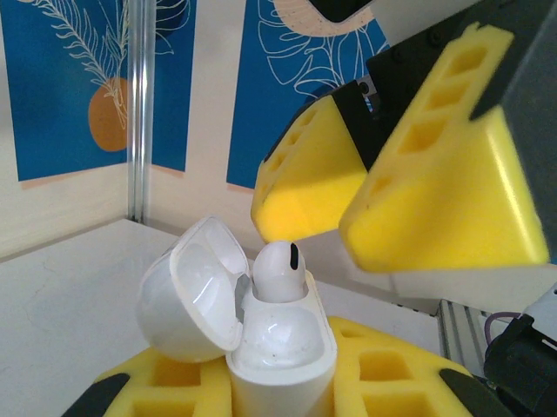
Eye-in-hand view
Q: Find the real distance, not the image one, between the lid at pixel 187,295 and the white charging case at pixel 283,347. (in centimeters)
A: 2.2cm
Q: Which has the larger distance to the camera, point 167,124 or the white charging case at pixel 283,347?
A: point 167,124
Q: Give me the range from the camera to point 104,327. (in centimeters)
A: 46.3cm
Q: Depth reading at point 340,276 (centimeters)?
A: 73.4cm
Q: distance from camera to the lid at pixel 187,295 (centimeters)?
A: 5.9cm
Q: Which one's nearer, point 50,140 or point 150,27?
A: point 50,140
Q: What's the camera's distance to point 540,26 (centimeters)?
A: 7.1cm
